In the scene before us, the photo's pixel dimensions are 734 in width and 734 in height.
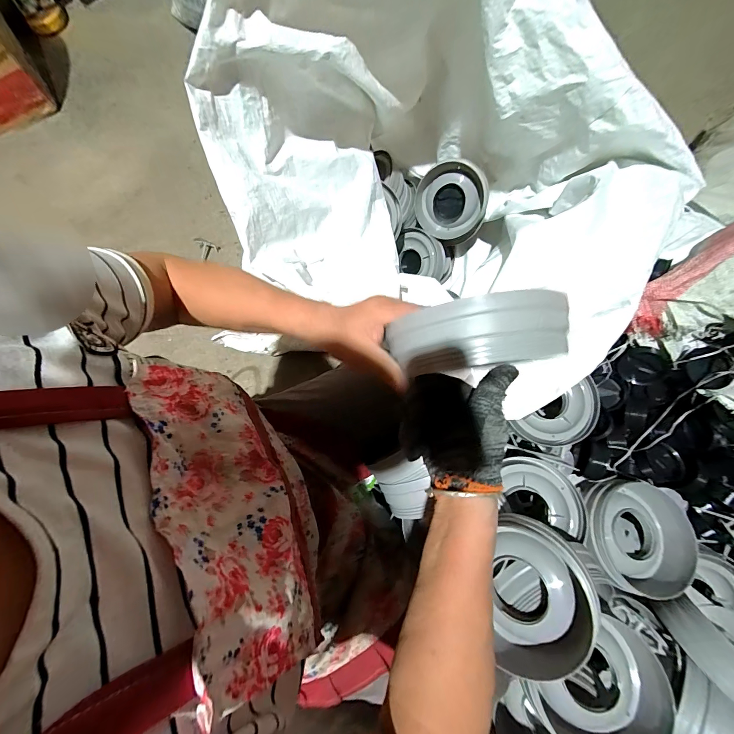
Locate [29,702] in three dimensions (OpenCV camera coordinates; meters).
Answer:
(-0.119, 0.119, 0.112)

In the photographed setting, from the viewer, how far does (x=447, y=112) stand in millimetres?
652

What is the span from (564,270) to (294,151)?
465 millimetres

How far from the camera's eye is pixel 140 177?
1.14 m

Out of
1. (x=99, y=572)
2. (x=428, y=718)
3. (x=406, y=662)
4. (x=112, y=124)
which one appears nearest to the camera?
(x=99, y=572)

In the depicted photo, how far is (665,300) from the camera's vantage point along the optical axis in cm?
50.4

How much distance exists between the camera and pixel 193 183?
3.383ft

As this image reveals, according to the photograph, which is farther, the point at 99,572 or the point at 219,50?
the point at 219,50

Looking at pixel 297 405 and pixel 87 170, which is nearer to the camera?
pixel 297 405

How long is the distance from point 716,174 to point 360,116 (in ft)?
2.58

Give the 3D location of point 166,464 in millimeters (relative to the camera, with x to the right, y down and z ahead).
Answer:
(-129, 63, 205)

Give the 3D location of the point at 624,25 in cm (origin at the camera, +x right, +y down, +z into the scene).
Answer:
(92.4, -122.7, 114.2)

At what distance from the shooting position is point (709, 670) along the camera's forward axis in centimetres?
41.4

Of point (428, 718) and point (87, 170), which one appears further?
point (87, 170)

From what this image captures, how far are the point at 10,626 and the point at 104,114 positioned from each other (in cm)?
163.6

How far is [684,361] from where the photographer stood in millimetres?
537

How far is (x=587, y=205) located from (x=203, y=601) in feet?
1.94

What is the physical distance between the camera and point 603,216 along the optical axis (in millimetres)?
446

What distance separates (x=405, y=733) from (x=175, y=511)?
215 mm

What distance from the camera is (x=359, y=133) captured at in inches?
24.82

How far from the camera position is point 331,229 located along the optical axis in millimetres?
602

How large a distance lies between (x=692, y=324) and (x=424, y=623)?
0.59 metres

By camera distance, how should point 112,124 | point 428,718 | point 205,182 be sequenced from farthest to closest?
point 112,124
point 205,182
point 428,718
